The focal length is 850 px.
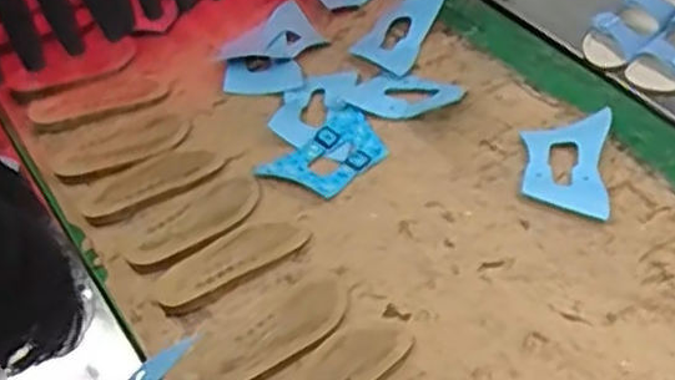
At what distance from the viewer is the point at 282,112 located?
128.7 centimetres

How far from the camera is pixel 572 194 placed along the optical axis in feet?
3.670

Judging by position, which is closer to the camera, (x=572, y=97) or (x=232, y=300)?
(x=232, y=300)

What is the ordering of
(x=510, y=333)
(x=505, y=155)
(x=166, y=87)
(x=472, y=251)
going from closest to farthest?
(x=510, y=333)
(x=472, y=251)
(x=505, y=155)
(x=166, y=87)

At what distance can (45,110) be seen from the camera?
1.361m

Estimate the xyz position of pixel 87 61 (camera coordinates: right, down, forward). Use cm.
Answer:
(-39.8, -20.4, 139.6)

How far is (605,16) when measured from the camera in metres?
1.372

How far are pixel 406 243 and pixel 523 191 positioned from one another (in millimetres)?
179

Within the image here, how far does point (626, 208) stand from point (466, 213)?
0.209 meters

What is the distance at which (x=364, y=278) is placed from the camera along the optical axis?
1061mm

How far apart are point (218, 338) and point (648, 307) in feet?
1.683

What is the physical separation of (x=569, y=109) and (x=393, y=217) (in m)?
0.334

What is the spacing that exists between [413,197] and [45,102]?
617mm

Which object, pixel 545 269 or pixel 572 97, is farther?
pixel 572 97

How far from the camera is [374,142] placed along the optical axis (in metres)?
1.237

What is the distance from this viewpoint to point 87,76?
4.557ft

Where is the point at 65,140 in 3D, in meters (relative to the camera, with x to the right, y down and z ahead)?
(-0.409, -0.074, 1.309)

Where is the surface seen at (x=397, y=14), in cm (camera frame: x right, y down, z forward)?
(10.2, -29.4, 145.3)

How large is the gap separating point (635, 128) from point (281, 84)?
1.761 feet

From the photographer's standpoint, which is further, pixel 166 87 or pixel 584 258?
pixel 166 87

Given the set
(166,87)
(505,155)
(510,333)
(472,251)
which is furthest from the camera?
(166,87)

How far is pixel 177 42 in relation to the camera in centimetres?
145.7

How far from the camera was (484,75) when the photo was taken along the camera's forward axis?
4.408 ft
